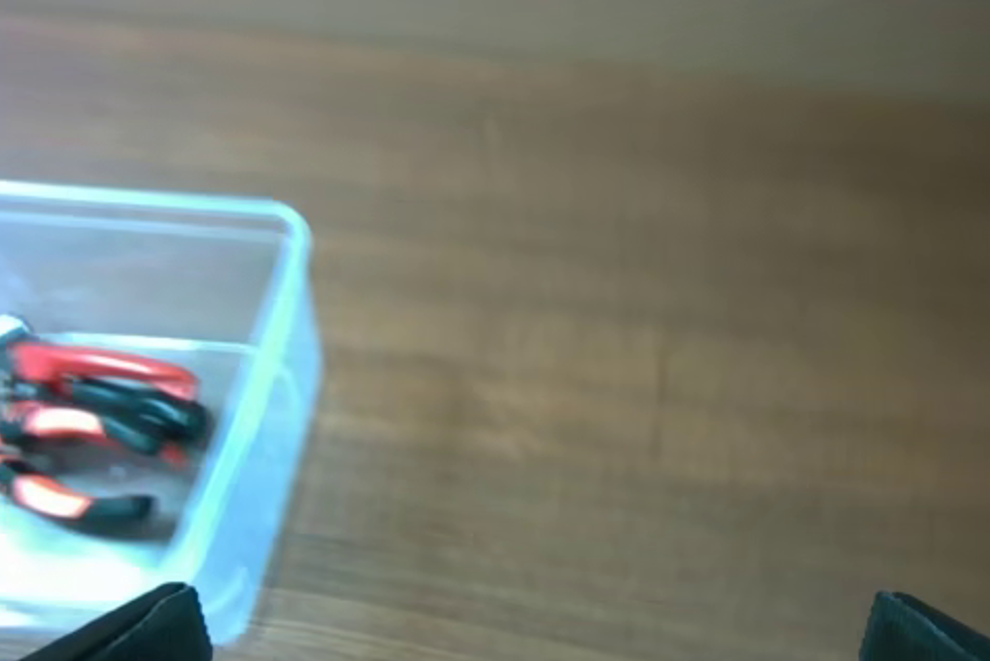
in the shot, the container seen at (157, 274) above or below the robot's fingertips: Above
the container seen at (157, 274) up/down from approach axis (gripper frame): Down by 2.5 centimetres
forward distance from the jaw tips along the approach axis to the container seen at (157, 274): 25.7 centimetres
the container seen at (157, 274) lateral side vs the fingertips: Left
